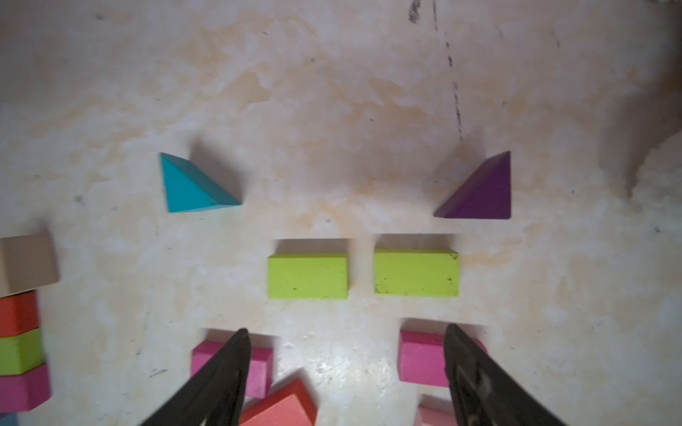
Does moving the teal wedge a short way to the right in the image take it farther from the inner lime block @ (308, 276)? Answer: no
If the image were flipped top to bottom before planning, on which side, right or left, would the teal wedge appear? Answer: left
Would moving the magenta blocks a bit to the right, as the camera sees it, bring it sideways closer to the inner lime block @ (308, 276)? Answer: no
